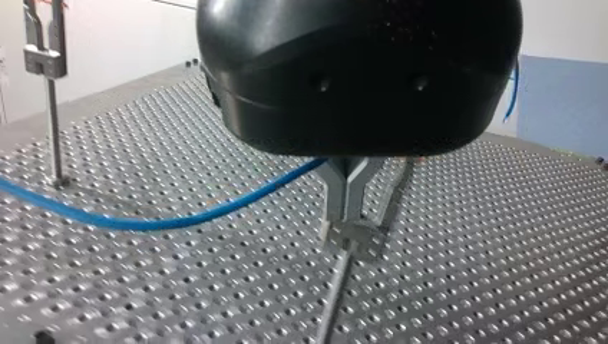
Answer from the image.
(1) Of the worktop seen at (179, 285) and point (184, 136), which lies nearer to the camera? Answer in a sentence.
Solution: Comparing how far the worktop seen at (179, 285) and point (184, 136) are from the camera, the nearer is the worktop seen at (179, 285).
